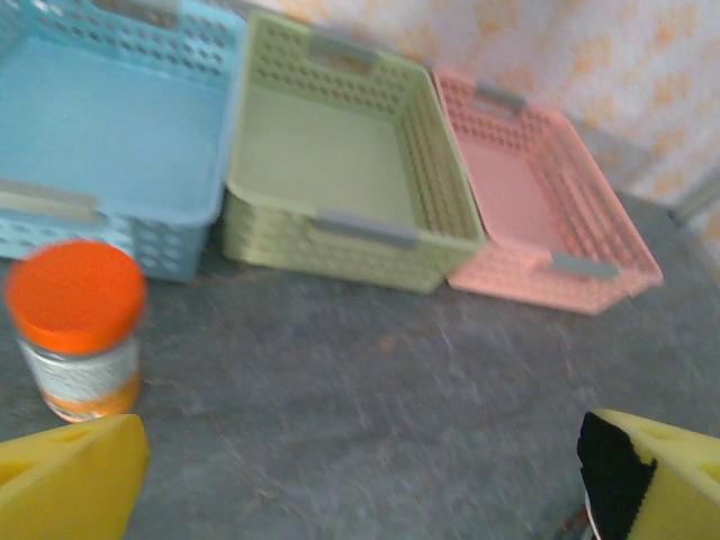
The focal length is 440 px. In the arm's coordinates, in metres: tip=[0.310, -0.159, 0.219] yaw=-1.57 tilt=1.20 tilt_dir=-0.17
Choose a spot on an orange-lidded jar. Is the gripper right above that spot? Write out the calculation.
Orange-lidded jar: at (77, 326)
Spot straight below the gripper: below the picture
Gap right in the picture ≈ -0.085 m
Gap up in the picture ≈ 0.066 m
Picture right, in the arm's axes = (cos(yaw), sin(yaw)) = (cos(-1.57), sin(-1.57)) = (0.001, -1.000)
Picture up, in the arm's axes = (-sin(yaw), cos(yaw)) = (1.000, 0.001)
Move = gap right × picture right + gap up × picture up = -0.085 × (0.001, -1.000) + 0.066 × (1.000, 0.001) = (0.066, 0.085) m
Goal = tip + move = (0.310, -0.159) + (0.066, 0.085) = (0.376, -0.074) m
Length of the move = √(0.066² + 0.085²) = 0.108 m
Lined up (within 0.02 m)? 0.108 ≥ 0.02, so no
